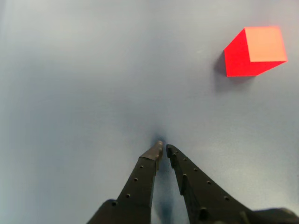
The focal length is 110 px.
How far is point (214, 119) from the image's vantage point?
12.8 centimetres

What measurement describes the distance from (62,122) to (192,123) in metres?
0.16

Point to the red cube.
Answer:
[255, 51]

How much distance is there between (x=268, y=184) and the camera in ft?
0.38

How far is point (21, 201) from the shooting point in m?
0.14

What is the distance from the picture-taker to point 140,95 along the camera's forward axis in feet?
0.46

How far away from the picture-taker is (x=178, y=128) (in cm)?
13.1

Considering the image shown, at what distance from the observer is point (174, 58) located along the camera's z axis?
0.459 feet

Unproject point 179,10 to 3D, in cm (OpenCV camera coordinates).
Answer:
(4.3, -12.9, 14.5)

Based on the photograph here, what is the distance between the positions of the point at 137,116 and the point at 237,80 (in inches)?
4.77

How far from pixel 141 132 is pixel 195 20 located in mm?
153

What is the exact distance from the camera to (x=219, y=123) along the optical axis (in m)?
0.13

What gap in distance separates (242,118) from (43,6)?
0.32 m

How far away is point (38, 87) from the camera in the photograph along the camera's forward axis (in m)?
0.16

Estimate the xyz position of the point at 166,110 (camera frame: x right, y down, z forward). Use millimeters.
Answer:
(24, -1, 135)
